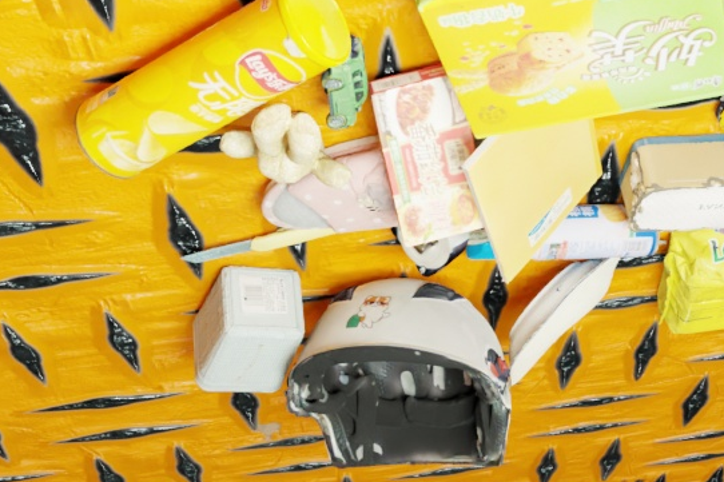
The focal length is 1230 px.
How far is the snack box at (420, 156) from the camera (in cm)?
100.9
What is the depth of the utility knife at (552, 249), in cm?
126.8
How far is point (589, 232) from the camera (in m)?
1.18
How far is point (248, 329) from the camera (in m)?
1.19
